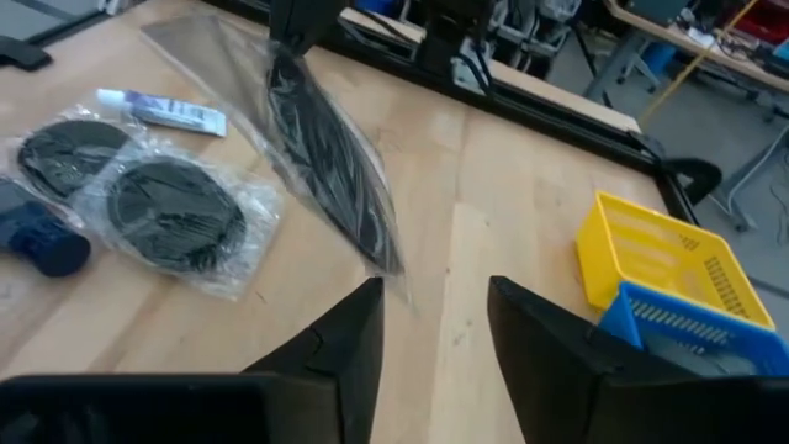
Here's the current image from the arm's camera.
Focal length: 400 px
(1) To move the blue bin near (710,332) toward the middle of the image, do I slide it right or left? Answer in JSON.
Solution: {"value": "left"}
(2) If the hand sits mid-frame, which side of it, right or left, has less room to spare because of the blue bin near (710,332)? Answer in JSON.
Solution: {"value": "right"}
